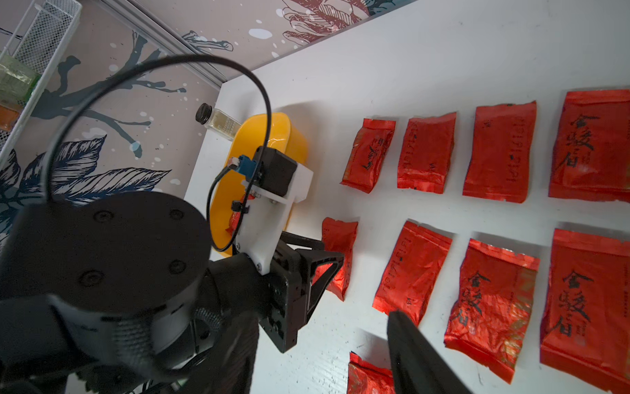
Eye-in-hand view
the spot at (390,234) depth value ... 29.8 centimeters
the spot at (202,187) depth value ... 63.6 centimeters
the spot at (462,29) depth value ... 31.3 centimeters
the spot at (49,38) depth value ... 46.4 centimeters
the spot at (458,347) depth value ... 21.3 centimeters
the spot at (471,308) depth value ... 20.9 centimeters
